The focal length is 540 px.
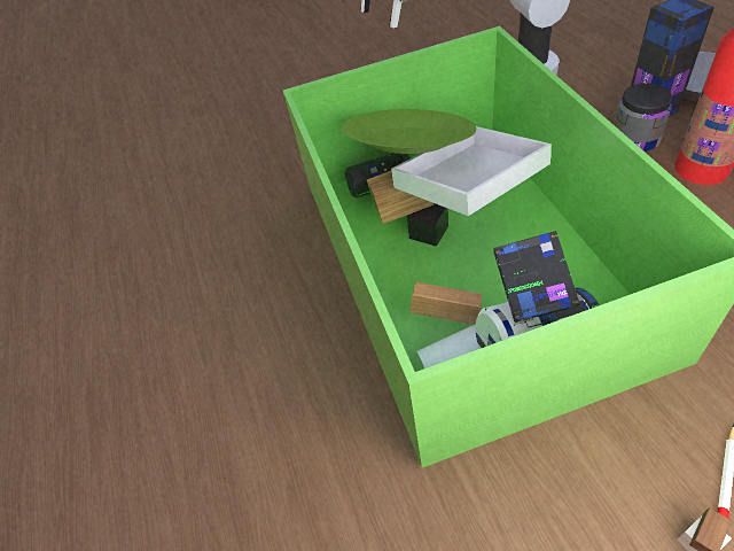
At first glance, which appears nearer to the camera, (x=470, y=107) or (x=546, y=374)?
(x=546, y=374)

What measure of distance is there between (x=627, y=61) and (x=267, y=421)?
109.9cm

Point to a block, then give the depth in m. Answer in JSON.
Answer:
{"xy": [710, 532], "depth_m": 0.564}

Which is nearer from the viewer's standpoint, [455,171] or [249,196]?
[455,171]

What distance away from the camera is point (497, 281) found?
0.87m

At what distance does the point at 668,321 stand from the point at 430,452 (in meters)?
0.32

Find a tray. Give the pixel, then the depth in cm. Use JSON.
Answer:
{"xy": [471, 170], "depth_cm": 86.2}

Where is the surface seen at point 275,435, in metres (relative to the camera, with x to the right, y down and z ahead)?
(-0.127, 0.222, 0.755)

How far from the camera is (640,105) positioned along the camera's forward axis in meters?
0.96

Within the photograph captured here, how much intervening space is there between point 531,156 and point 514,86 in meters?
0.22

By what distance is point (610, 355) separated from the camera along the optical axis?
24.89 inches

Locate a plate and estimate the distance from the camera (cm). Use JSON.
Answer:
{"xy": [408, 130], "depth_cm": 93.4}

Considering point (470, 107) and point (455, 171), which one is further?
point (470, 107)

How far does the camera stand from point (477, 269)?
893mm

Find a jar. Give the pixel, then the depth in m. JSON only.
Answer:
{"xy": [643, 114], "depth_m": 0.963}

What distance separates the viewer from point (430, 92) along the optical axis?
1001 millimetres

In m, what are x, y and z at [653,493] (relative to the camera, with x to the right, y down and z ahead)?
(0.338, 0.257, 0.643)

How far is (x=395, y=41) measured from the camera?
4.675 ft

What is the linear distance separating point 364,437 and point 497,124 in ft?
2.22

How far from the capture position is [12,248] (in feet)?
3.59

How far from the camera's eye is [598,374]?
26.04 inches
